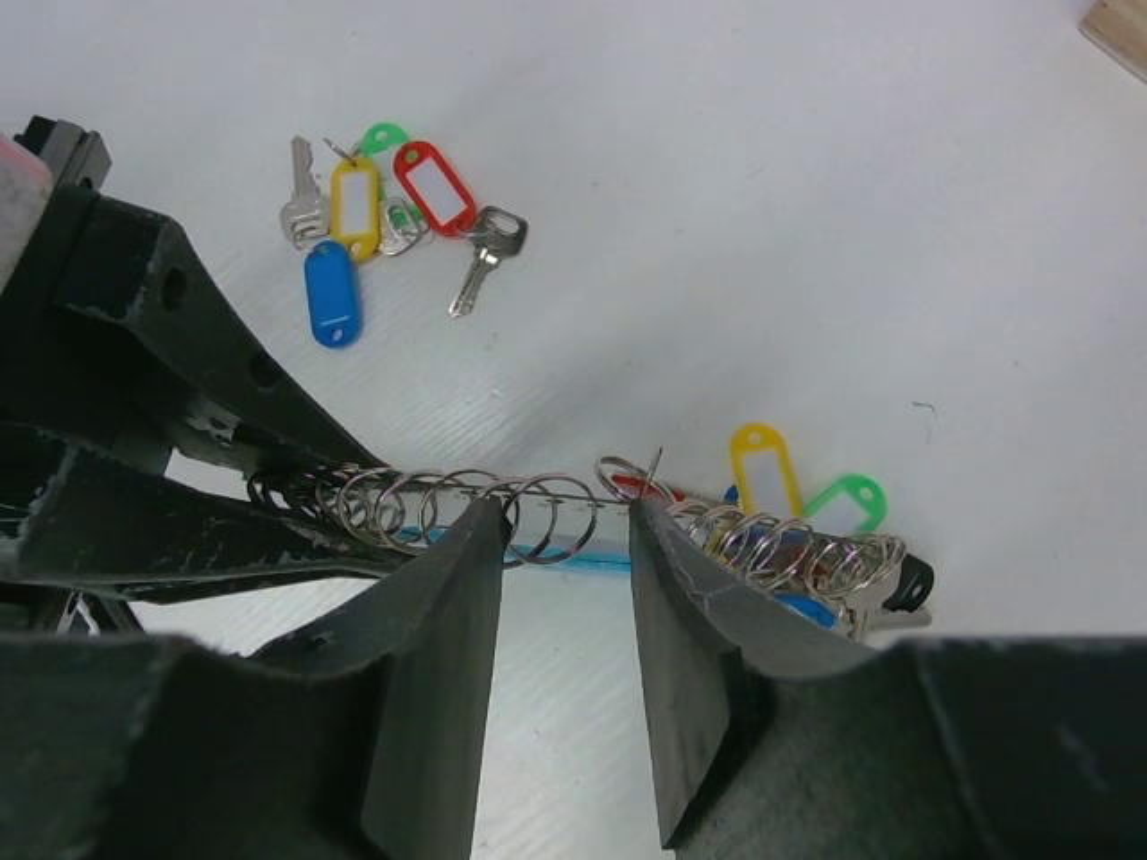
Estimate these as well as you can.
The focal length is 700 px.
The silver key at (499, 232) lies at a distance from the red tag at (448, 206) of about 2.4 centimetres.
The span of the red tag at (448, 206) from edge to edge is 2.1 centimetres.
The scene depth at the silver key at (499, 232) is 30.6 centimetres.
The red tag at (448, 206) lies at roughly 30.5 centimetres from the camera.
